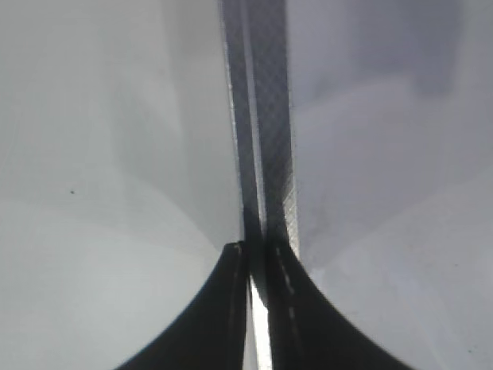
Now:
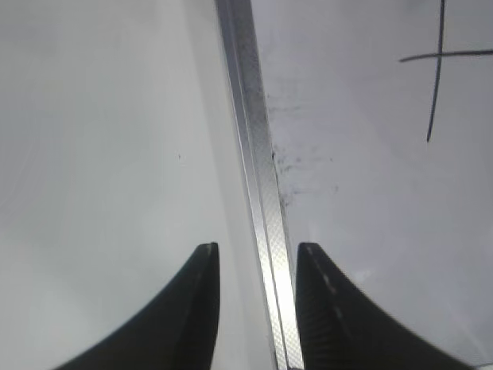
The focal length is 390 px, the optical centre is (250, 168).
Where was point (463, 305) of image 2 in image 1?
out of view
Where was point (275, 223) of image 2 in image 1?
out of view
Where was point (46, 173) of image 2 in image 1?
out of view
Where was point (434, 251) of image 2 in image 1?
out of view
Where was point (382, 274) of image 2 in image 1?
out of view
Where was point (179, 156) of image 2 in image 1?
hidden
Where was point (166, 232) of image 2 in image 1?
out of view
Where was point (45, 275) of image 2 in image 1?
out of view
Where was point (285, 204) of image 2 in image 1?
out of view
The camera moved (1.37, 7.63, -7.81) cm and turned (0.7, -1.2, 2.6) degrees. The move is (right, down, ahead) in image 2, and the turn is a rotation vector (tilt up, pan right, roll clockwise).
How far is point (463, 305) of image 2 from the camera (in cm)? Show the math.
Match in image 1: out of view, so can't triangulate
Depth ≈ 25.2 cm
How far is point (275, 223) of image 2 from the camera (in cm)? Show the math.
Match in image 1: out of view, so can't triangulate
Depth ≈ 23.0 cm
